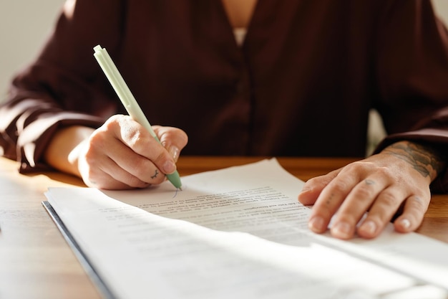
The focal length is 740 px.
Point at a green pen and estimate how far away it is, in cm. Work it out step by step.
Pixel: (127, 100)
Opposite edges: (96, 46), (180, 188)
Apparent size = sqrt((180 - 96)^2 + (188 - 46)^2) = 165 px
Real size ≈ 13.3 cm
Distance from the camera = focal length * real size / apparent size = 740 * 13.3 / 165 = 59.6 cm
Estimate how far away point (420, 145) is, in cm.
68.7
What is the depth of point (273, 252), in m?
0.496
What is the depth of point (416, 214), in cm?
55.3
